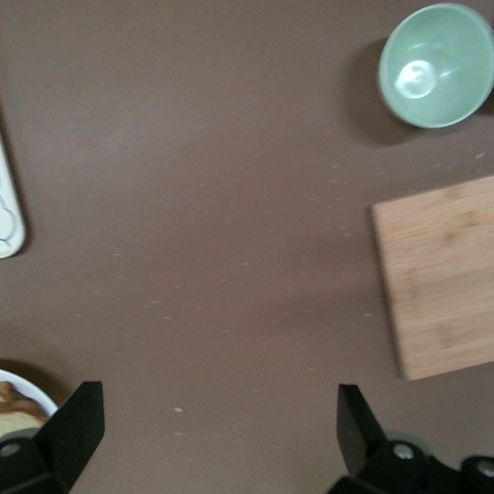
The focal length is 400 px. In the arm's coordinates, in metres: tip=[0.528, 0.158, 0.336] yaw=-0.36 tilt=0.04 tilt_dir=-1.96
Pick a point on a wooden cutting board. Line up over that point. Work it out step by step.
Wooden cutting board: at (480, 267)
Going straight down, the gripper lands at: (239, 252)
Error right in the picture ≈ 0.299 m
Error up in the picture ≈ -0.020 m
Picture right, in the arm's axes = (cos(yaw), sin(yaw)) = (cos(-0.36), sin(-0.36)) = (0.936, -0.352)
Picture up, in the arm's axes = (-sin(yaw), cos(yaw)) = (0.352, 0.936)
Move = error right · picture right + error up · picture up = 0.299 · (0.936, -0.352) + (-0.020) · (0.352, 0.936) = (0.273, -0.124) m
Goal = tip + move = (0.528, 0.158) + (0.273, -0.124) = (0.801, 0.034) m
Distance to move = √(0.273² + (-0.124)²) = 0.300 m
Lined up to begin with (within 0.02 m)? 0.300 ≥ 0.02, so no
